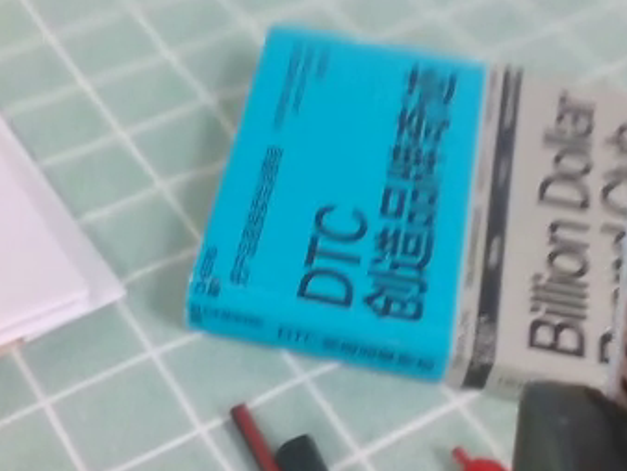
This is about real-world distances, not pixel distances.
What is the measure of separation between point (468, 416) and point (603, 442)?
35.8 centimetres

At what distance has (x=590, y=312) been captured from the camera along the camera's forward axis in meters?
0.468

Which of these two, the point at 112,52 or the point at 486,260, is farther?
the point at 112,52

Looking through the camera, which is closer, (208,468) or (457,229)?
(208,468)

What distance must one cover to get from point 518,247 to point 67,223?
0.648 ft

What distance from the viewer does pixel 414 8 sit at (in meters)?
0.636

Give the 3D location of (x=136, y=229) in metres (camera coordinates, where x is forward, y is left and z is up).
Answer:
(0.503, 0.080, 0.003)

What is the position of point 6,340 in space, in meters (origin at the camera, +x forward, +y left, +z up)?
(0.446, 0.124, -0.042)

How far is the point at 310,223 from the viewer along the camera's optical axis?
0.484 m

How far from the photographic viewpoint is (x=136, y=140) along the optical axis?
1.777 ft

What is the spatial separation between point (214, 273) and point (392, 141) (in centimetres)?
11.6

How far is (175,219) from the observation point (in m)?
0.510

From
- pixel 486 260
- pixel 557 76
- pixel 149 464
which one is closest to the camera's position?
pixel 149 464

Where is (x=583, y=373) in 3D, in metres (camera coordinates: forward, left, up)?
(0.447, -0.104, -0.054)

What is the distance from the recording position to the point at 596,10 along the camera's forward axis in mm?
649

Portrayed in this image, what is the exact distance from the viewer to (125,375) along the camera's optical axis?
0.450 metres

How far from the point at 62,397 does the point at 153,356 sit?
0.134ft

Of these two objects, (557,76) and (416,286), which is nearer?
(416,286)

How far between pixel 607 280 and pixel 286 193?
14.0cm

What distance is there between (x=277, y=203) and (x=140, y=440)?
0.402 ft

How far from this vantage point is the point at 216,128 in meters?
0.552

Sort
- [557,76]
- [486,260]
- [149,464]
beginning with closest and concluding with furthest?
[149,464], [486,260], [557,76]

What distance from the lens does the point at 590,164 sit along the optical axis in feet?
1.729
